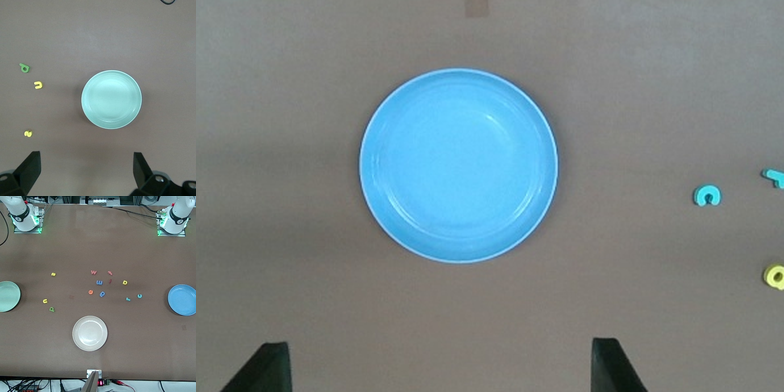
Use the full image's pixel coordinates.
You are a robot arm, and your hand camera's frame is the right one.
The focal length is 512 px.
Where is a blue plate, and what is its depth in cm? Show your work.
Position in the image: (460, 166)
Opposite edges: (359, 166), (558, 166)
Size in pixels = 558 - 359 = 199 px
Actual size ≈ 19.9 cm
Distance = focal length * actual size / size in pixels = 512 * 19.9 / 199 = 51.2 cm
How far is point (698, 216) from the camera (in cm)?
54.7
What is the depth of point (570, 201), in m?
0.543
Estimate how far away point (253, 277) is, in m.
0.555
